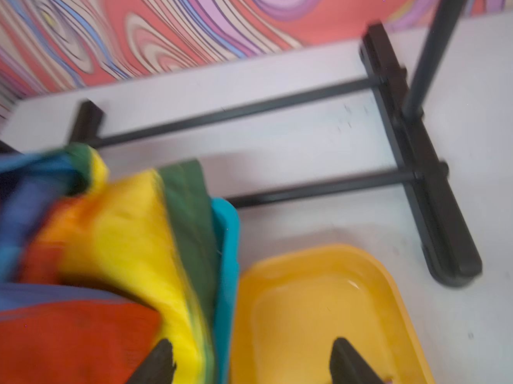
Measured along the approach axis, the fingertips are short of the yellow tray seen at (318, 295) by 16.6 cm.
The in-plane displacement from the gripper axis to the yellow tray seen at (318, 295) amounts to 7.8 cm to the right and 13.6 cm down.
